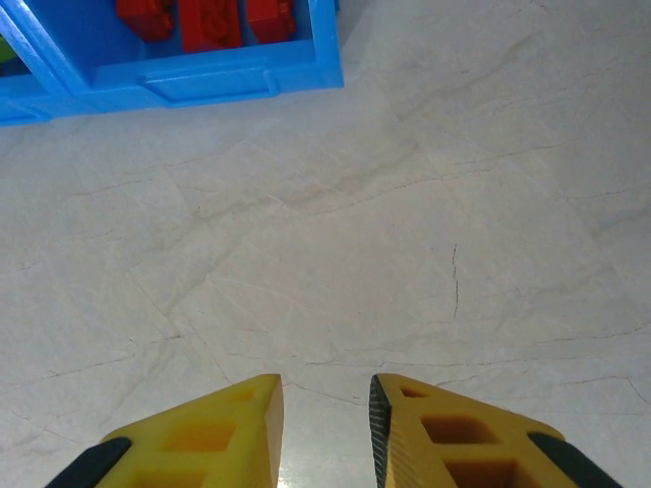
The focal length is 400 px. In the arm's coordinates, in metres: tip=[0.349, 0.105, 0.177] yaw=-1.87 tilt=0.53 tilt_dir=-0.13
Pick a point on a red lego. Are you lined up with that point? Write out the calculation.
Red lego: pixel (148, 17)
Going straight down, the gripper lands at: (352, 316)
Error right in the picture ≈ -0.123 m
Error up in the picture ≈ 0.189 m
Picture right, in the arm's axes = (cos(yaw), sin(yaw)) = (cos(-1.87), sin(-1.87)) = (-0.295, -0.956)
Picture up, in the arm's axes = (-sin(yaw), cos(yaw)) = (0.956, -0.295)
Move = error right · picture right + error up · picture up = -0.123 · (-0.295, -0.956) + 0.189 · (0.956, -0.295) = (0.217, 0.062) m
Target = tip + move = (0.349, 0.105) + (0.217, 0.062) = (0.566, 0.167) m
Distance to move = √(0.217² + 0.062²) = 0.226 m
Lined up (within 0.02 m)? 0.226 ≥ 0.02, so no
